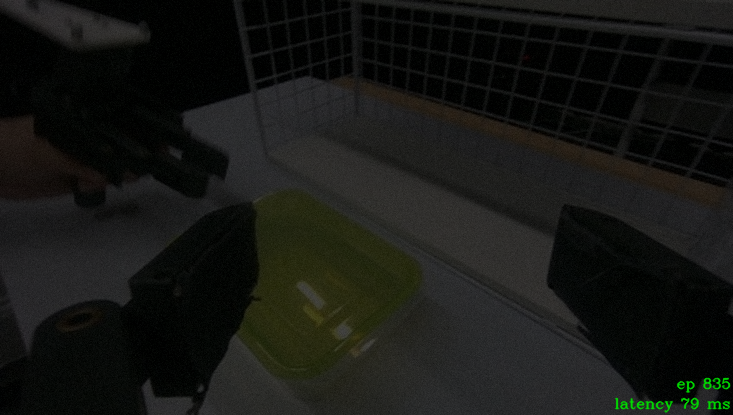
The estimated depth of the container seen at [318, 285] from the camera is 285 mm.
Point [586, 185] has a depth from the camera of 385 mm.
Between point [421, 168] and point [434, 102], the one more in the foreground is point [421, 168].
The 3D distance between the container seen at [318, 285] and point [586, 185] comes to 293 mm.
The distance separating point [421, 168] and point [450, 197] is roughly 61 mm.
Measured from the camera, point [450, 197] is 361 mm away.
